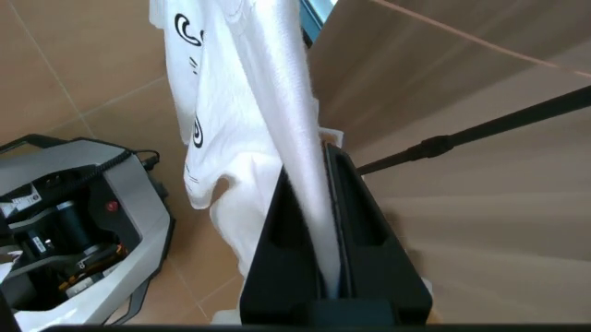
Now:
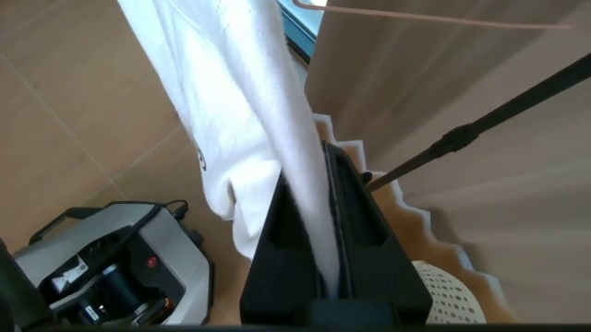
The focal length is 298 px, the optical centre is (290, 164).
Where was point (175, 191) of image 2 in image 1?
[148, 140]
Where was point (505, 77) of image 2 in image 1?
[490, 101]
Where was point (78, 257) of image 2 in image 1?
[32, 187]
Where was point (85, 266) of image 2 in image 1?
[38, 197]
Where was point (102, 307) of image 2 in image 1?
[48, 241]
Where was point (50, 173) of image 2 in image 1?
[12, 93]
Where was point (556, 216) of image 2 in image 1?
[499, 236]
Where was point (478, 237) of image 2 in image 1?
[427, 243]
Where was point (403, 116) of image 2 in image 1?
[387, 117]
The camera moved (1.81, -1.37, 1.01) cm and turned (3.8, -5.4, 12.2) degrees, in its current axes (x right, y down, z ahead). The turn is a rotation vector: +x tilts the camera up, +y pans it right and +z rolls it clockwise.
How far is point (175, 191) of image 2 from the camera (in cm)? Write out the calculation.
In image 1: (148, 140)
Lens distortion: small
Corrected for the turn = (148, 140) rotated by (-3.8, 5.4, -12.2) degrees = (181, 187)
Shift in x = 181 - 175 = 6 px, too small to triangulate
Estimated depth ≈ 115.2 cm
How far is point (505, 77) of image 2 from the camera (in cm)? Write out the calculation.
In image 1: (490, 101)
Lens distortion: small
Corrected for the turn = (490, 101) rotated by (-3.8, 5.4, -12.2) degrees = (512, 72)
Shift in x = 512 - 505 = 7 px, too small to triangulate
Estimated depth ≈ 50.8 cm
